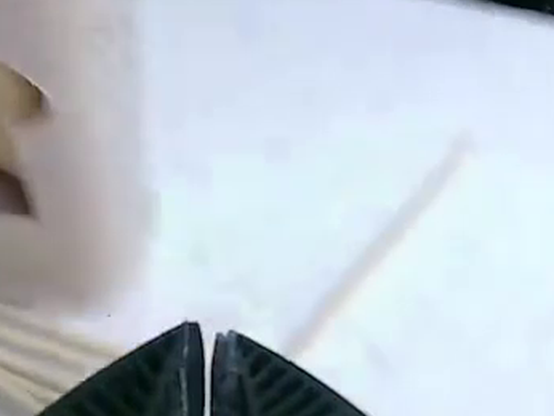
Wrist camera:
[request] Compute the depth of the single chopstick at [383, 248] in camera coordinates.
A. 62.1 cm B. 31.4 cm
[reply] B
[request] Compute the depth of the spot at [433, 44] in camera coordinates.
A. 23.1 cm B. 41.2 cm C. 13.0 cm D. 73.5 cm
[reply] B
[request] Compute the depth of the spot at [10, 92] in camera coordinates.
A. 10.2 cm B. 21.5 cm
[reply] B
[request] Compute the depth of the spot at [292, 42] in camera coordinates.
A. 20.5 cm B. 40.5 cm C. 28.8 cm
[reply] B
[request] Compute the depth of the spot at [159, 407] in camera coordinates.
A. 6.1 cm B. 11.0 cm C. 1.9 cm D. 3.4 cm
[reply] B
